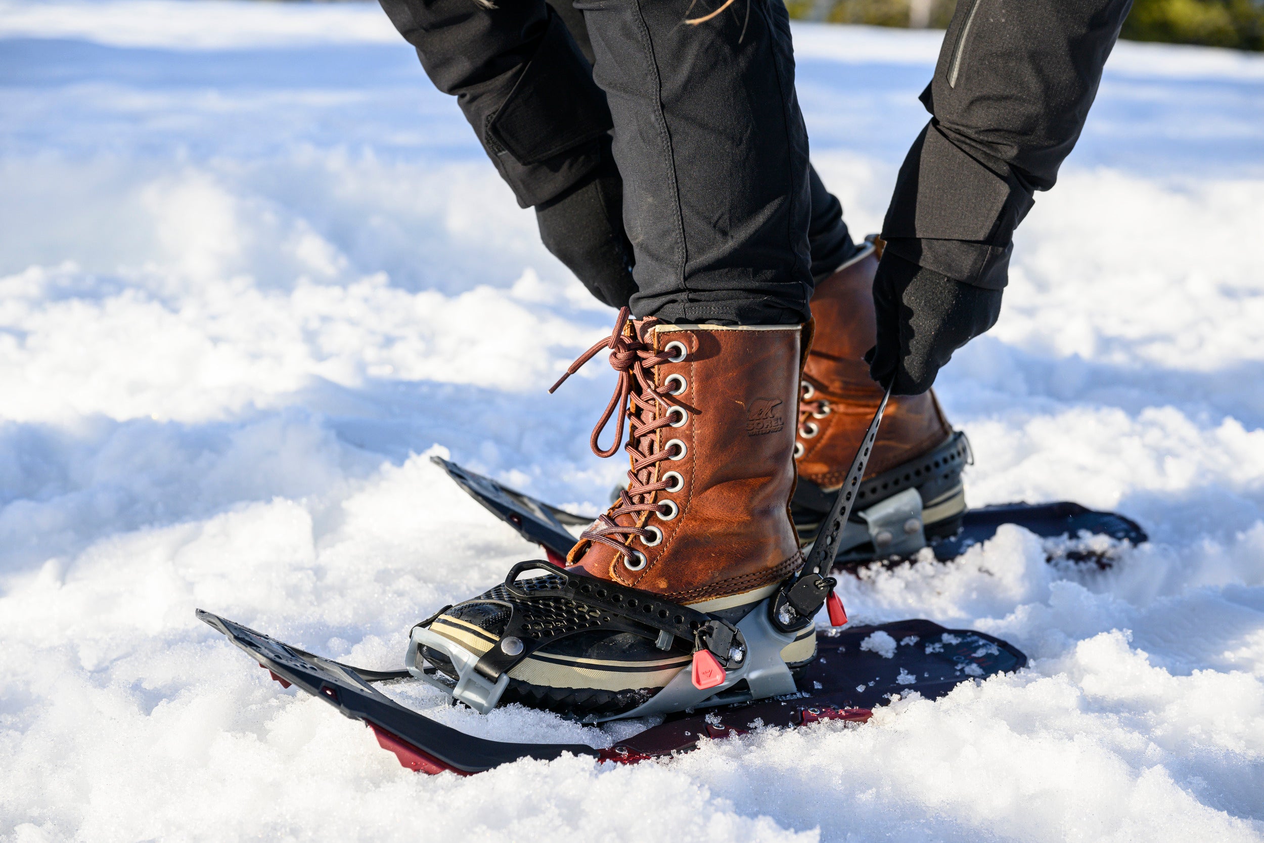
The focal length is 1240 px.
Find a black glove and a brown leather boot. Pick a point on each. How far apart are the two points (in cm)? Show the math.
Black glove: pixel (592, 234), depth ≈ 100.6 cm
Brown leather boot: pixel (674, 512), depth ≈ 82.0 cm
Gap across the image ≈ 22.1 cm
Depth gap = 100.6 − 82.0 = 18.6 cm
Total distance = √(gap across the image² + depth gap²) = √(22.1² + 18.6²) = 28.9 cm
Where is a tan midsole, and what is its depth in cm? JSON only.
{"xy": [610, 667], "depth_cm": 80.0}
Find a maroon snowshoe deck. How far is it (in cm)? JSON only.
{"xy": [817, 698], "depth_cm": 84.1}
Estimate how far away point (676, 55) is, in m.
0.755
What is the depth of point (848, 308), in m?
1.057
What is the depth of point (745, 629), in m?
0.831
